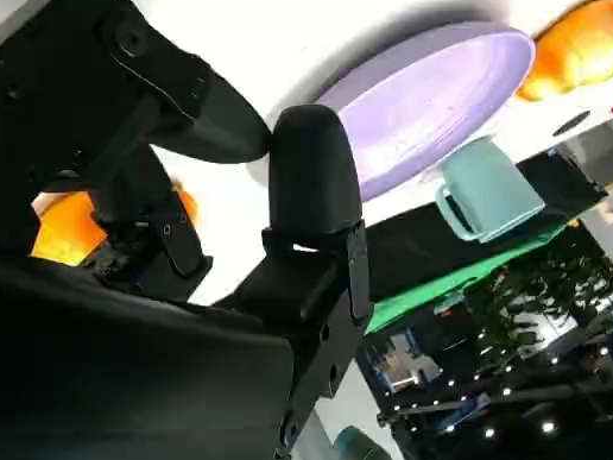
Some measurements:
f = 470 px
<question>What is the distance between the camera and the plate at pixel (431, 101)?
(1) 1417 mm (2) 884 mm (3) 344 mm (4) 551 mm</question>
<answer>3</answer>
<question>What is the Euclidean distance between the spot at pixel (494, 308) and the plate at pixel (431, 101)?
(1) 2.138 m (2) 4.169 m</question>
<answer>2</answer>
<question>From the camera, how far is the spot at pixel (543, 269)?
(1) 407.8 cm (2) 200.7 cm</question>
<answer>1</answer>
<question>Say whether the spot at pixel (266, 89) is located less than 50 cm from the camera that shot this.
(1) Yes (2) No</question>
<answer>1</answer>
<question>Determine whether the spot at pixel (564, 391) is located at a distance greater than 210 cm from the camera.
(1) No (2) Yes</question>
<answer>2</answer>
